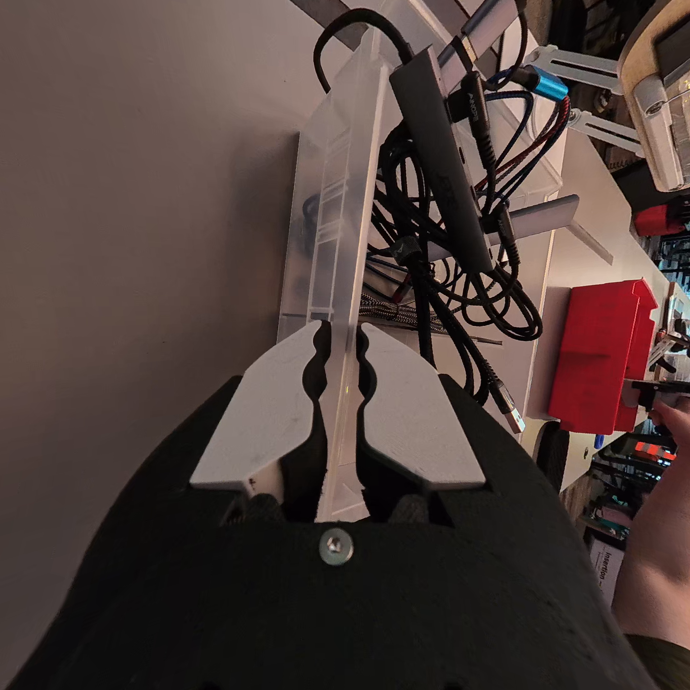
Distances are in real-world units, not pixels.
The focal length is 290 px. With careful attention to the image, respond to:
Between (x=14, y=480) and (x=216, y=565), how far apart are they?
0.171m

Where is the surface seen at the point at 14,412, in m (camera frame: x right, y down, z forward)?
(-0.158, 0.032, 0.139)

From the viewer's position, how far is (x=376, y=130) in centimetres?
12.7

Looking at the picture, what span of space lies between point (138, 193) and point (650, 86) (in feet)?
1.335

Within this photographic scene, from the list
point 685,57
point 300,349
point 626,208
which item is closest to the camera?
point 300,349

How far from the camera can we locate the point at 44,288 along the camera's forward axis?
14.0 centimetres

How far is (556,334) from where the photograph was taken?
0.569m

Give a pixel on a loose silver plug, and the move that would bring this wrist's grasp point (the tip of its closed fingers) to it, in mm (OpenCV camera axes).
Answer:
(513, 416), offset (101, 52, 28)

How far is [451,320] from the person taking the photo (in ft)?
0.602

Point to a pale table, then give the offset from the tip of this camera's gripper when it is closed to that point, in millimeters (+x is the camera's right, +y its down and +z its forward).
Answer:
[130, 224], offset (-116, -56, 13)

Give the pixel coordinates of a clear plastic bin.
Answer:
(343, 209)

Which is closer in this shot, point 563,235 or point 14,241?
point 14,241

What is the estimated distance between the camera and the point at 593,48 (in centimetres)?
198.1

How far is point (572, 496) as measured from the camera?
132.00 inches

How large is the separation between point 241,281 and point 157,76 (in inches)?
4.49

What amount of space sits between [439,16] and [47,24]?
31.7 cm

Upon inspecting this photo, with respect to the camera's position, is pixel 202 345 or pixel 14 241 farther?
pixel 202 345

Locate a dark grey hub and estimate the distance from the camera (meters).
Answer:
(440,156), 0.150 meters

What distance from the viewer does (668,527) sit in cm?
49.9

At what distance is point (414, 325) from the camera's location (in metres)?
0.293

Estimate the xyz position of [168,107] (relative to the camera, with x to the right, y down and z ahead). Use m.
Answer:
(-0.098, -0.132, 0.161)
